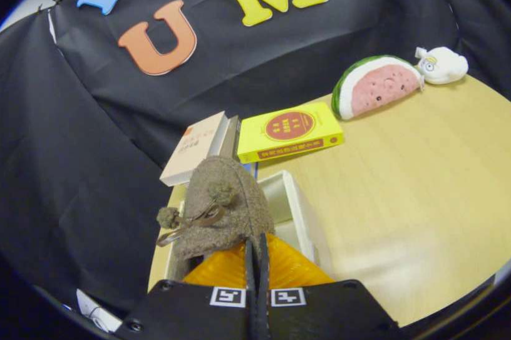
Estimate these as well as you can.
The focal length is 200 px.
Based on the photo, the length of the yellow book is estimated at 10.7 inches.
